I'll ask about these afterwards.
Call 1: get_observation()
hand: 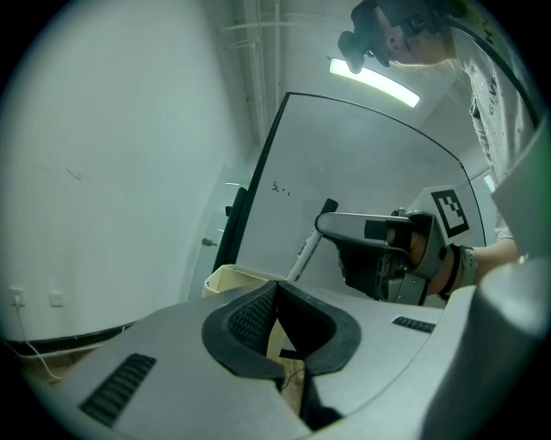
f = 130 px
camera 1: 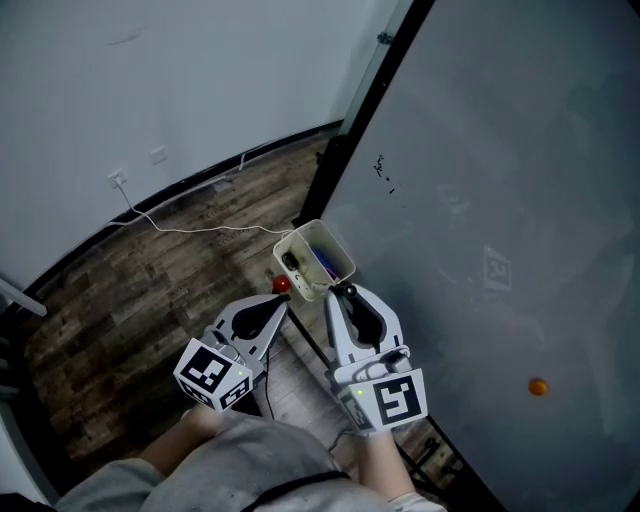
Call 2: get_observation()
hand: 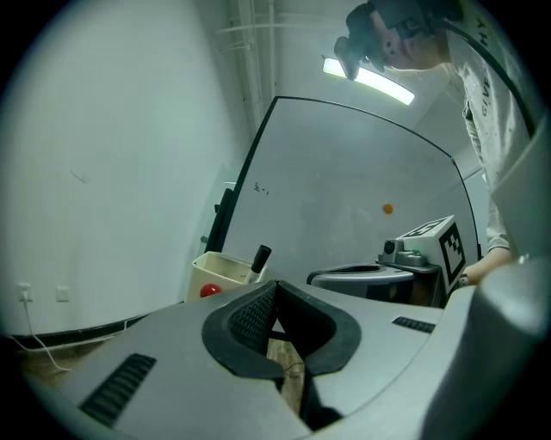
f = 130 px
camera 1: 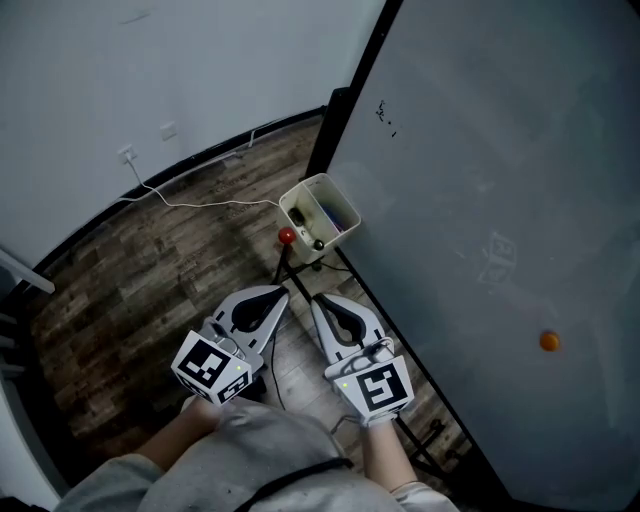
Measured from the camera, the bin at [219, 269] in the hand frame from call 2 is 24.8 cm away.
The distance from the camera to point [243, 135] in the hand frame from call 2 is 231.0 cm.
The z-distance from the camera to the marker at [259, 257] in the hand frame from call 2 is 19.0 cm.
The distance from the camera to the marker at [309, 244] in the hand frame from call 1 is 15.4 cm.
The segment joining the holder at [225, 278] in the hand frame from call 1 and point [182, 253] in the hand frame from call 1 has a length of 154.7 cm.
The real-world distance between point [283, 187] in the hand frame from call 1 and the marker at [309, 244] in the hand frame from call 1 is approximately 19.4 cm.
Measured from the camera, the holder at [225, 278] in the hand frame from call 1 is 20.1 cm away.
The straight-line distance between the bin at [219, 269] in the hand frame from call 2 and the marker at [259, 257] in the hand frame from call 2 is 11.7 cm.
